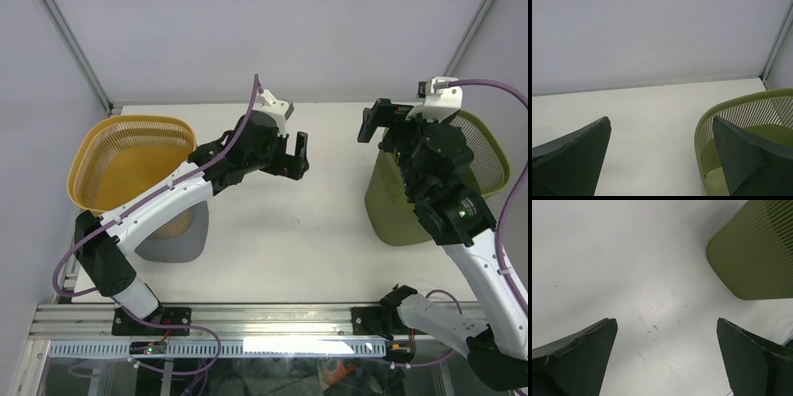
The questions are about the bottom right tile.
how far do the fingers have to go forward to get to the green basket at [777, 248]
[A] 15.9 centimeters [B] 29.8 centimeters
A

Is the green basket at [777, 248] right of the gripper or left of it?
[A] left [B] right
B

